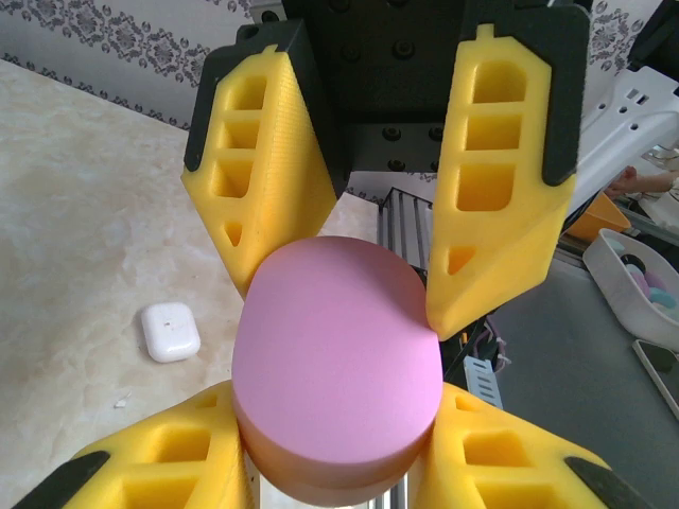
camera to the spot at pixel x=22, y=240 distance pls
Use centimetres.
It's roughly 40.1 centimetres from the lens.

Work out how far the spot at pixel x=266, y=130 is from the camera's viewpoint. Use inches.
About 4.1 inches.

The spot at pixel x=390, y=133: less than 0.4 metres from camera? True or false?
true

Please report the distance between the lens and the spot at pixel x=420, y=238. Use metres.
The depth is 0.671 metres.

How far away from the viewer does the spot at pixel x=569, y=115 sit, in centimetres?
Looks like 8.0 centimetres.

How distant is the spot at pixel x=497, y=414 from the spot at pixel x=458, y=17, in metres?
I get 0.097 metres.

